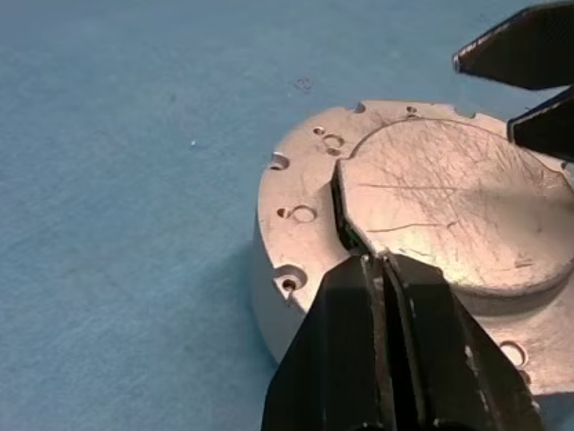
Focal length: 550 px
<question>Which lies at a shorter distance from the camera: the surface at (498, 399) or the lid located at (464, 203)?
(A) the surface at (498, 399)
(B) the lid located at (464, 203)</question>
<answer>(A)</answer>
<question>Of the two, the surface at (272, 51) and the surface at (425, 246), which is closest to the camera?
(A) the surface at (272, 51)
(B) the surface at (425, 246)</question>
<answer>(B)</answer>
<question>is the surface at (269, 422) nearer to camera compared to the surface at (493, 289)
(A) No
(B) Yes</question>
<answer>(B)</answer>
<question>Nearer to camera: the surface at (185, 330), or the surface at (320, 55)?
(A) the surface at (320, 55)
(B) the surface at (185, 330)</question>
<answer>(B)</answer>
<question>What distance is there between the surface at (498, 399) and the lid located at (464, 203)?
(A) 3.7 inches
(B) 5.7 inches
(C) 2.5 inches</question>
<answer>(C)</answer>
